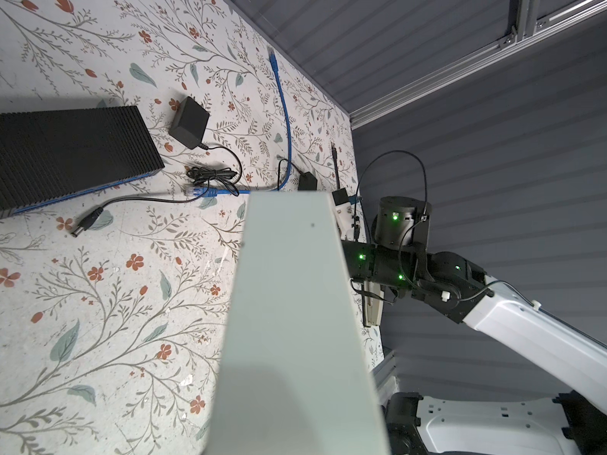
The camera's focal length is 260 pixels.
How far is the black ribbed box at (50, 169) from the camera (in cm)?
20.9
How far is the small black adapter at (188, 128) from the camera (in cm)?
33.4
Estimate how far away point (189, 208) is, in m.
0.34
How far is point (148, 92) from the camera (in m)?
0.32
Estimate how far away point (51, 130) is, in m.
0.22
